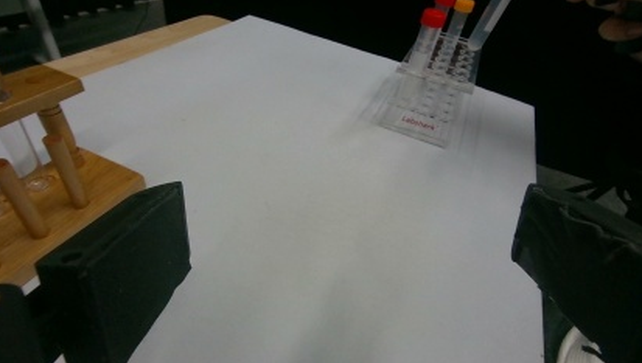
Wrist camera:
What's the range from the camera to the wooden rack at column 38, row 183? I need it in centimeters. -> Close to 24.0 cm.
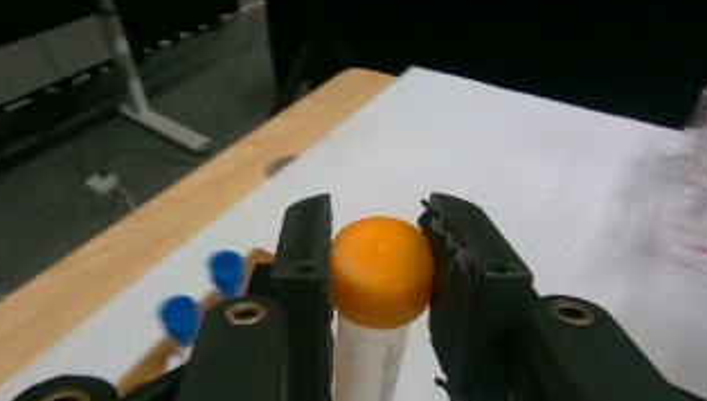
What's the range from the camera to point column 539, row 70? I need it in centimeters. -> Close to 108.7 cm.
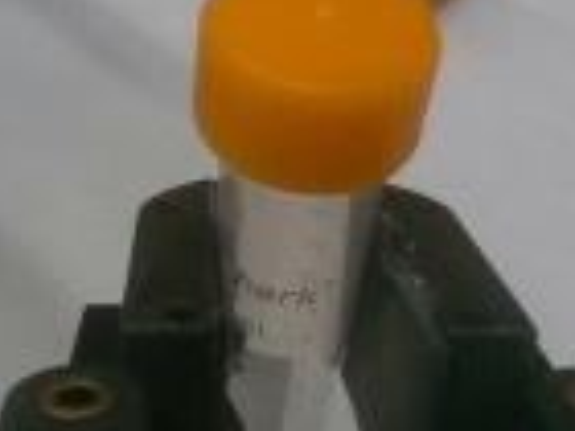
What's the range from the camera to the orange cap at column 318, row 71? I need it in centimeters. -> Close to 5.9 cm.
